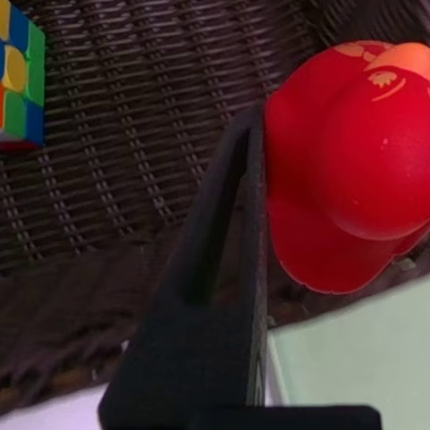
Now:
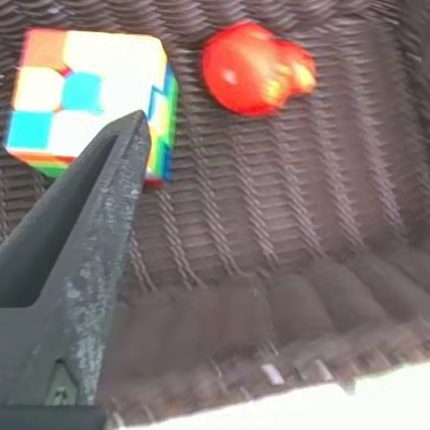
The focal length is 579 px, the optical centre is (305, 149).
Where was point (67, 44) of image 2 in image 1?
out of view
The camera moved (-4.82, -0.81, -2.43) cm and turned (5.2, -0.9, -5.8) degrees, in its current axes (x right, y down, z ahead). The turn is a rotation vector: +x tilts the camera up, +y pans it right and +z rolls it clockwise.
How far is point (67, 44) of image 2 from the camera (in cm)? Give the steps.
Same point in image 1: out of view, so can't triangulate
Depth by eye ≈ 24.8 cm
